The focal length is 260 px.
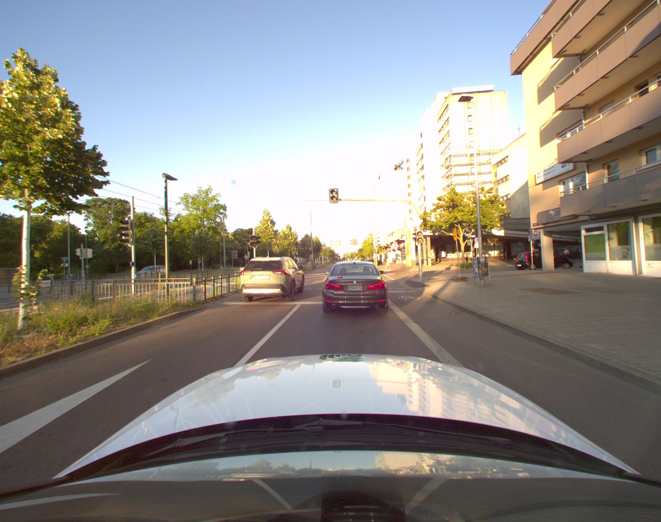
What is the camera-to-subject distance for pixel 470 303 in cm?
767

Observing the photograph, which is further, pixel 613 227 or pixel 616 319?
pixel 613 227

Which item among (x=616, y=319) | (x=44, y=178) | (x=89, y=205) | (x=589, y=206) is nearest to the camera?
(x=616, y=319)

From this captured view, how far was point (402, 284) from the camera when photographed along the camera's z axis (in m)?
15.2

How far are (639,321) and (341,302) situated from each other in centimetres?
580

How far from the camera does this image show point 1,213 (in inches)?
1768

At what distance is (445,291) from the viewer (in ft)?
34.5

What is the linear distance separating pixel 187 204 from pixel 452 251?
65752 mm

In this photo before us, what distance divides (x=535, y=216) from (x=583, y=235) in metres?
3.64

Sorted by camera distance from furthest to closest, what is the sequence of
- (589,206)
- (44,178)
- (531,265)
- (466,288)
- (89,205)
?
(531,265), (589,206), (466,288), (89,205), (44,178)

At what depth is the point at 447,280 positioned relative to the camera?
49.9ft

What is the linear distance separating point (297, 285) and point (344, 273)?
4362 millimetres

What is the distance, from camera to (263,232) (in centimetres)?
2566

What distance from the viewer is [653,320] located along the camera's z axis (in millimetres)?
4740

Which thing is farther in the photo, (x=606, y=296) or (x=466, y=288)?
(x=466, y=288)

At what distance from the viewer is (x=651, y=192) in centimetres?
907

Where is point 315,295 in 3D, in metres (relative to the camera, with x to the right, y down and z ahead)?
(-0.62, 1.43, 11.05)

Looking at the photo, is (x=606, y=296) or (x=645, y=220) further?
(x=645, y=220)

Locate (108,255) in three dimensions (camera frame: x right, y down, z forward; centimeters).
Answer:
(-4217, -105, 5056)

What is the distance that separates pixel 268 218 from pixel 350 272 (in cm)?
2068

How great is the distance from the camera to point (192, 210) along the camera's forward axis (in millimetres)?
64159

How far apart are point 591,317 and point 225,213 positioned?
241 ft

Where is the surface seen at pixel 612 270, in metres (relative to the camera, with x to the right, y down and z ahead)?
(13.85, 0.47, 12.47)
